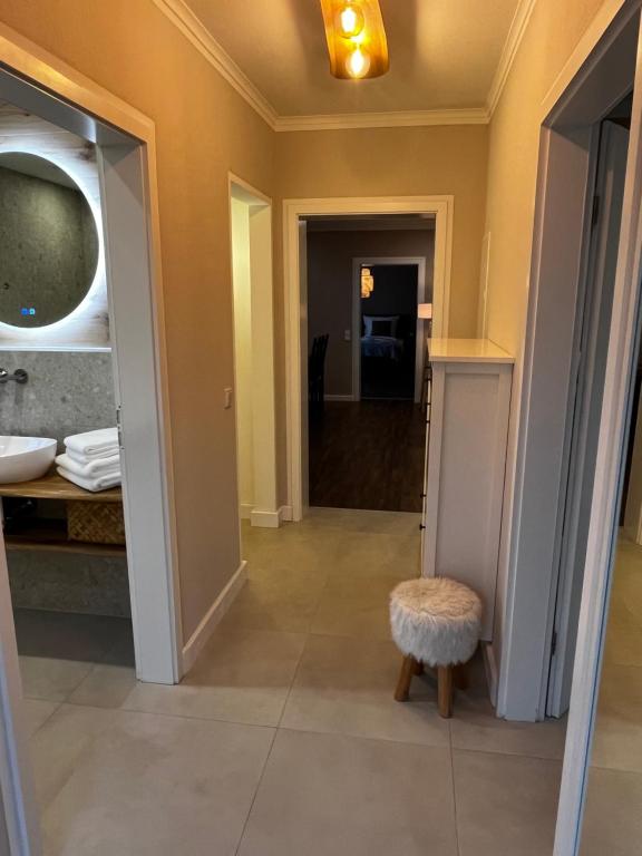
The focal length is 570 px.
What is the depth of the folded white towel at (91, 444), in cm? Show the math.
Edge pixels: (64, 449), (118, 439)
True span: about 22.3 cm
Span in the image = sqrt((118 - 64)^2 + (449 - 439)^2) = 55 px
Distance = focal length * true span / span in the image = 570 * 22.3 / 55 = 231.1 cm
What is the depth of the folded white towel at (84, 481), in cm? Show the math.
Edge pixels: (57, 473), (121, 475)
True span: about 25.3 cm
Span in the image = sqrt((121 - 57)^2 + (475 - 473)^2) = 64 px
Distance = focal length * true span / span in the image = 570 * 25.3 / 64 = 225.3 cm
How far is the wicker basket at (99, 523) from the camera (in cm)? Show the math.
Edge pixels: (66, 523), (124, 523)
True span: about 23.9 cm
Span in the image = 124 - 66 = 58 px
Distance = focal length * true span / span in the image = 570 * 23.9 / 58 = 234.9 cm
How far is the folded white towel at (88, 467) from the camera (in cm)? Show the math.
Edge pixels: (56, 464), (120, 464)
True span: about 25.7 cm
Span in the image = 120 - 56 = 64 px
Distance = focal length * true span / span in the image = 570 * 25.7 / 64 = 228.9 cm
